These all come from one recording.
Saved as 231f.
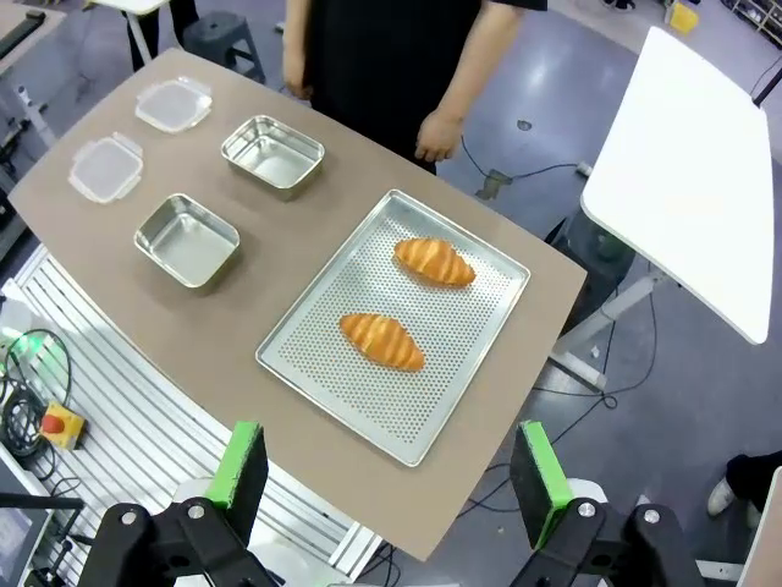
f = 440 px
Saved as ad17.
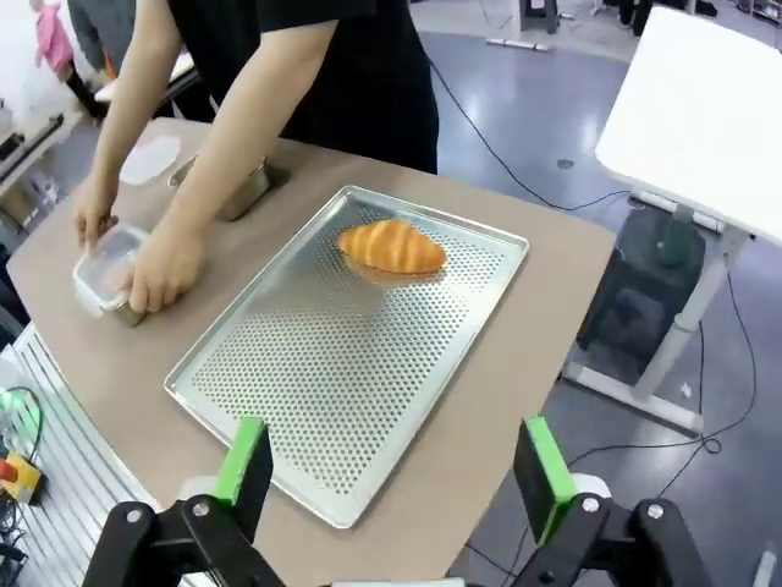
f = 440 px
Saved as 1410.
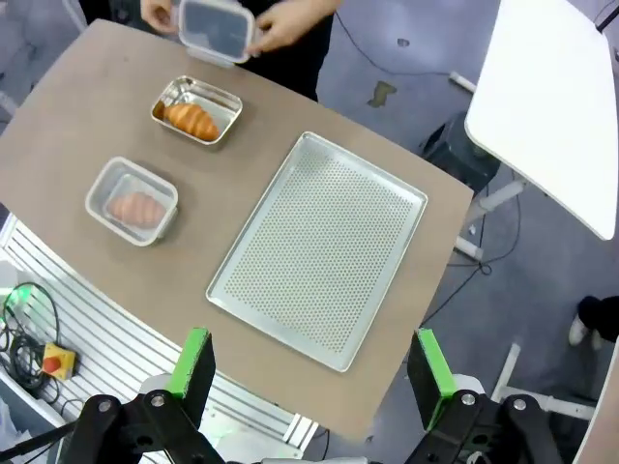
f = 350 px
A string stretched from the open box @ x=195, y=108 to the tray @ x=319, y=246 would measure 39.5 cm.
